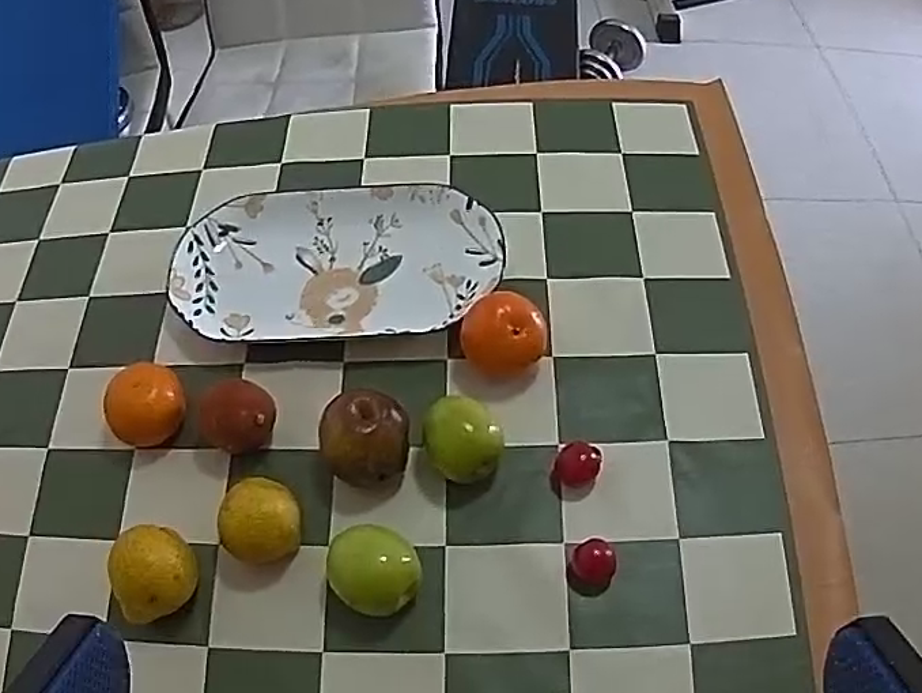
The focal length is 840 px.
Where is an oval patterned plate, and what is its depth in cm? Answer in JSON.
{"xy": [303, 264], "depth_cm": 68.1}
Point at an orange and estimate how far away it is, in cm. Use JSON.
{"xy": [144, 399], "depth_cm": 57.4}
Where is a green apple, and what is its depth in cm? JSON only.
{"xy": [463, 436], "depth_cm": 55.4}
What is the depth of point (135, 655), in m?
0.515
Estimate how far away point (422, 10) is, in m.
1.314
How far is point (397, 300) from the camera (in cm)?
65.6
